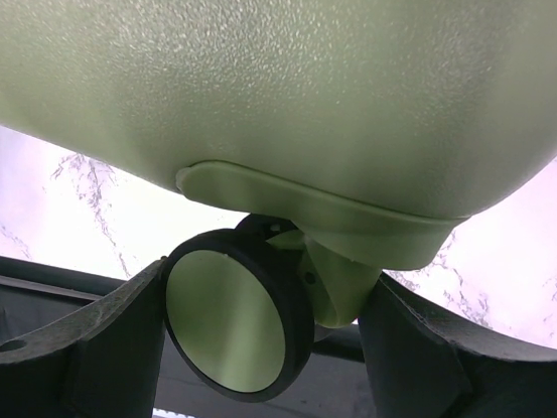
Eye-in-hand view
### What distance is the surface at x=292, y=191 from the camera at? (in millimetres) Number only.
82

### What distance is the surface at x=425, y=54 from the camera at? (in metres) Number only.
0.061

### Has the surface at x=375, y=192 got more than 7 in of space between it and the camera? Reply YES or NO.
NO

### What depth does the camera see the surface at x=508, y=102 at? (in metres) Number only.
0.065

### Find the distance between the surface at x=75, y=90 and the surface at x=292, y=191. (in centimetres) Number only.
4.7

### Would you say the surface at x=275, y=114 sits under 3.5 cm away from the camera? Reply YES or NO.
NO

